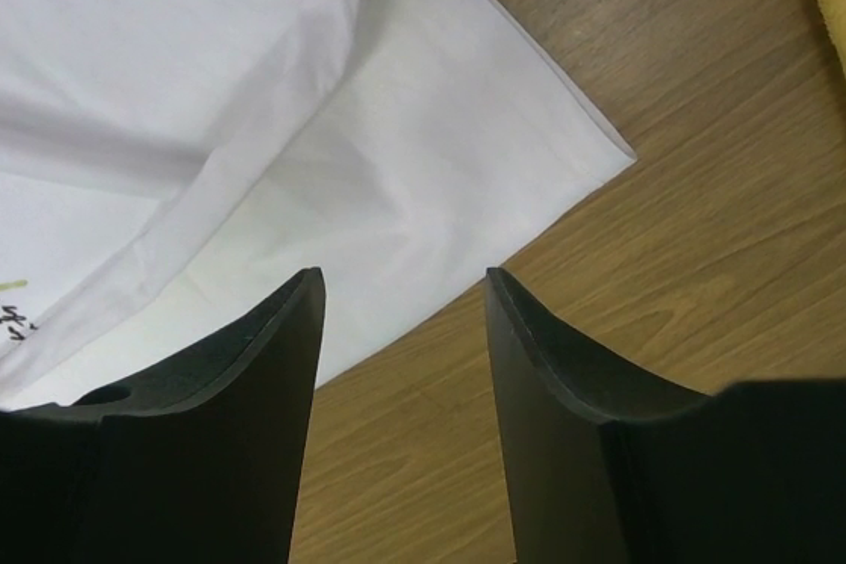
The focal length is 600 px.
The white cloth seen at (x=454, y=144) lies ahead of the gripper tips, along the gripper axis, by eight centimetres.
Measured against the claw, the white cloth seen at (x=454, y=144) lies right.
